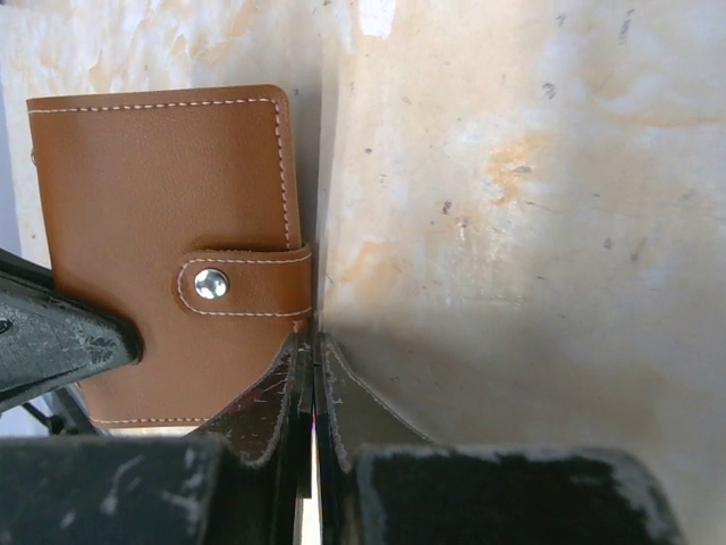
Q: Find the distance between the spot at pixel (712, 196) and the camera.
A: The depth is 3.1 inches.
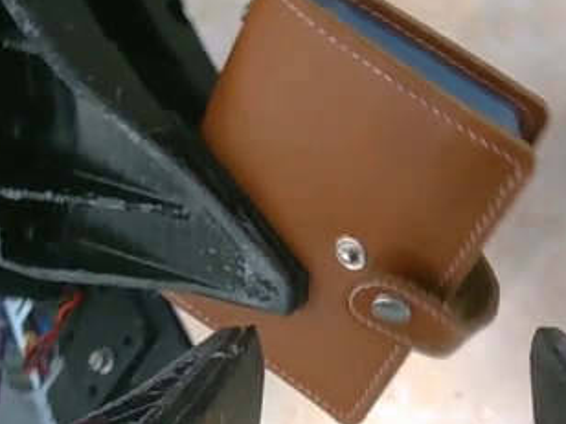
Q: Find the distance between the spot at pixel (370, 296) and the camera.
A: The depth is 7.6 inches.
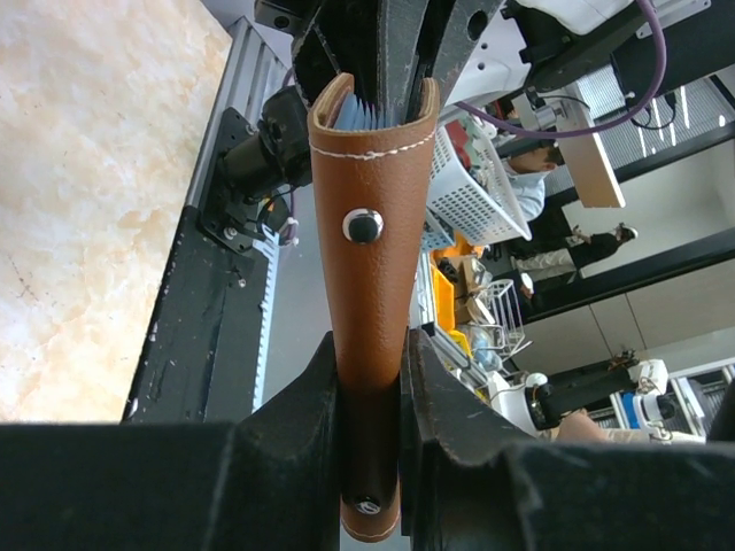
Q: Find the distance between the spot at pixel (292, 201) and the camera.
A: The depth is 25.8 inches.
